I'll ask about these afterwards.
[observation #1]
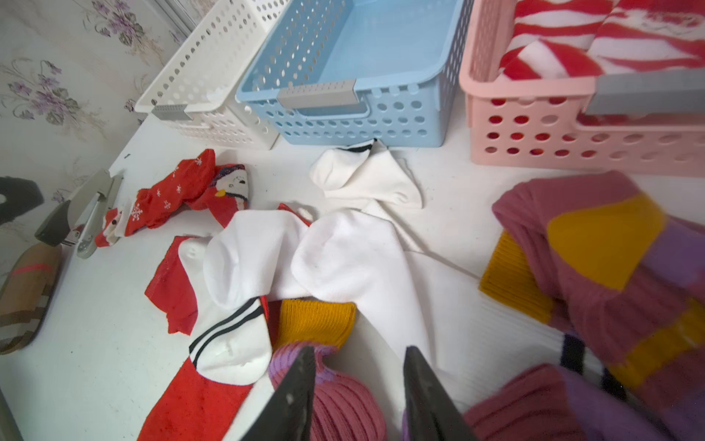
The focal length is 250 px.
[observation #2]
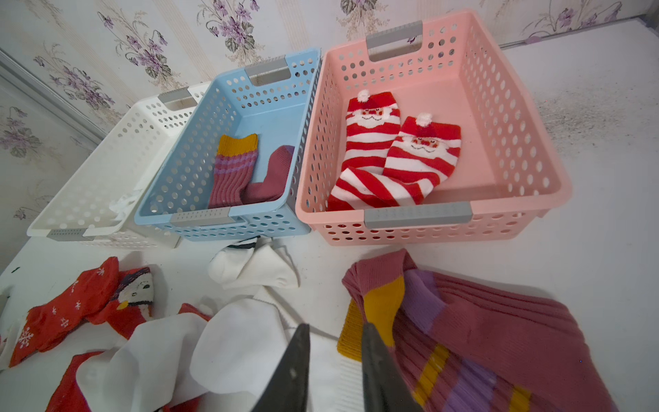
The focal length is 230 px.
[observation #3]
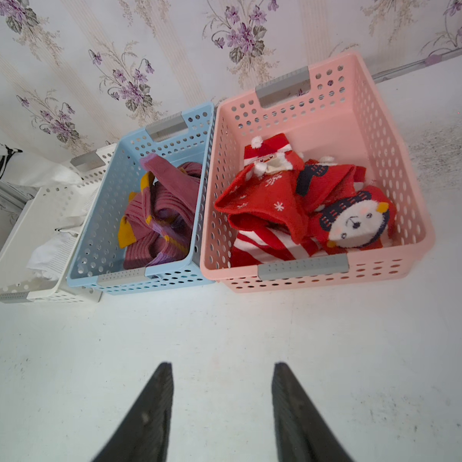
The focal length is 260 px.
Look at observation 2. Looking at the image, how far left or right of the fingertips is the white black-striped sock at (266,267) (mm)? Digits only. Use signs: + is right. -78
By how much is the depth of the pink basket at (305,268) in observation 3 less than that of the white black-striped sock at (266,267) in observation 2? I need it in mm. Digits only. 39
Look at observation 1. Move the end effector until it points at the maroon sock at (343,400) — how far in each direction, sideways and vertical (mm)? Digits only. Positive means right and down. (-9, 85)
